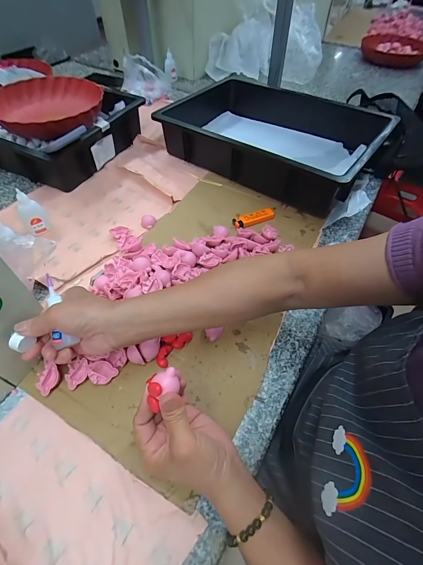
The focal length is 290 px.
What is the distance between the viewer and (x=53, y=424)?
35.3 centimetres

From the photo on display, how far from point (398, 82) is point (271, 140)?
74.6 centimetres

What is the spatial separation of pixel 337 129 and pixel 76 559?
0.91 metres

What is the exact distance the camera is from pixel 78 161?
0.61 metres

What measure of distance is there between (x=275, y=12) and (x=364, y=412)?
57.39 inches

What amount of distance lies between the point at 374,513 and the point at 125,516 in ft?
0.78

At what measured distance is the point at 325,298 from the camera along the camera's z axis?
33.6 cm

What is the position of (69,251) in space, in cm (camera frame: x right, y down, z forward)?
(-25.5, -5.6, 52.5)

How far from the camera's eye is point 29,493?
1.025 feet

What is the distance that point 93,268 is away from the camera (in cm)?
49.5

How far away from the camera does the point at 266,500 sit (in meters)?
0.28

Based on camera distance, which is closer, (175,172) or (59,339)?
(59,339)

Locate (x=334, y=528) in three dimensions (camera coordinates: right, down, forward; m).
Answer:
(0.097, 0.194, 0.231)

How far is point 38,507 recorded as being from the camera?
0.30 meters

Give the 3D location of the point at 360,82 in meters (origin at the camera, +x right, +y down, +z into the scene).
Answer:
(0.578, -0.776, 1.137)

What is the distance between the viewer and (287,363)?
0.41 meters

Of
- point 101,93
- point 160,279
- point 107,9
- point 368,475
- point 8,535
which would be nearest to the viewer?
point 368,475

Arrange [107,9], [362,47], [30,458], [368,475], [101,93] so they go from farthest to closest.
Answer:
[362,47], [107,9], [101,93], [30,458], [368,475]

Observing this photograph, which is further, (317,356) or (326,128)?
(326,128)

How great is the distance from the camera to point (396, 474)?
0.22m

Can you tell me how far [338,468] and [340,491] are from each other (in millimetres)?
17

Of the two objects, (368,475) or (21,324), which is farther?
(21,324)

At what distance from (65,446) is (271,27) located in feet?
5.01
